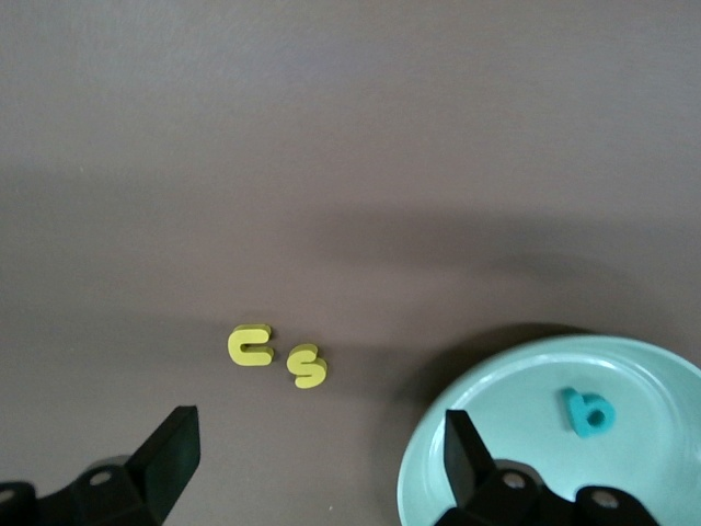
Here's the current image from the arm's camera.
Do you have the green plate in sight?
Yes.

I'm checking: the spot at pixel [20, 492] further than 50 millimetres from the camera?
Yes.

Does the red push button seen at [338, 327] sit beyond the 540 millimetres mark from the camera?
I don't see the red push button anywhere in the frame.

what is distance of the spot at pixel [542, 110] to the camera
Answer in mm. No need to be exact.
About 211 millimetres.

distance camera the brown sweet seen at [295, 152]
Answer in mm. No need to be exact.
I can't spot any brown sweet.

